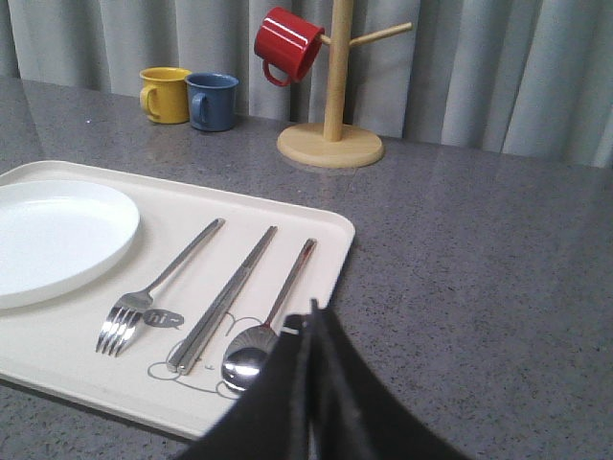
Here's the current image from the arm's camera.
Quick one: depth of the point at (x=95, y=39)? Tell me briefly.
Maybe 32.4 in.
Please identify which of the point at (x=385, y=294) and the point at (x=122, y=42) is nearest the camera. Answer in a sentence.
Pretty sure it's the point at (x=385, y=294).
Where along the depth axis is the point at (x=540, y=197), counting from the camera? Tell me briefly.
22.2 in.
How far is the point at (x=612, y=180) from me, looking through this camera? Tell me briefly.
Looks like 24.4 in.
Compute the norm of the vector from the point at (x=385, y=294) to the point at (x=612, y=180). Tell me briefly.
Best guess: 16.7 in.
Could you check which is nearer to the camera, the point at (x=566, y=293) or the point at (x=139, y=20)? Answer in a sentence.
The closer one is the point at (x=566, y=293).
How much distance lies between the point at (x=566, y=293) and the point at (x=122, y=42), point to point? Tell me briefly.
Around 29.0 in.
